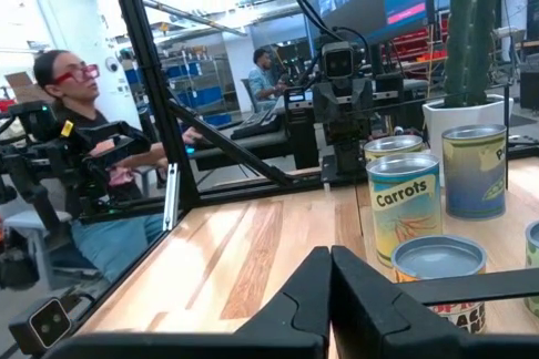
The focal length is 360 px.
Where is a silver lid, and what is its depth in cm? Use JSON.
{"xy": [400, 164], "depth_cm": 35.4}
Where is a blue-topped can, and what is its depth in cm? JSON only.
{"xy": [473, 143], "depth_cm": 40.1}
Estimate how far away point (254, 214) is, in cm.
69.6
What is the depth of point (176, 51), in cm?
445.8
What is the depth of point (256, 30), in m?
4.486
